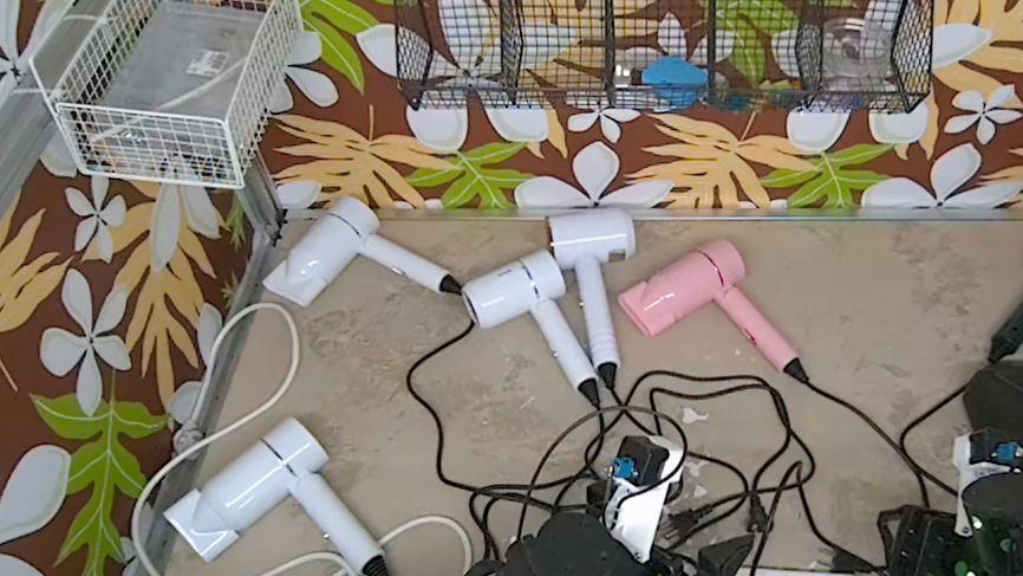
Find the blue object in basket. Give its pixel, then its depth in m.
(681, 82), 0.957 m
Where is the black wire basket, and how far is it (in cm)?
(691, 15), 98.8 cm
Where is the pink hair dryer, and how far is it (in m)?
(707, 277), 1.094 m
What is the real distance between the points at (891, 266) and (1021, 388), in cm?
26.4
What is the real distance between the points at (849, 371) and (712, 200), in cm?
34.2
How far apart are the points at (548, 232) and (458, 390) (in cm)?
23.4
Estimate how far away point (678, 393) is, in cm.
104.4
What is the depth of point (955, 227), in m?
1.232
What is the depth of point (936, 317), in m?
1.127
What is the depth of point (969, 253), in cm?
119.6
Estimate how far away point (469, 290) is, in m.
1.085
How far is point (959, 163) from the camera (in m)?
1.210
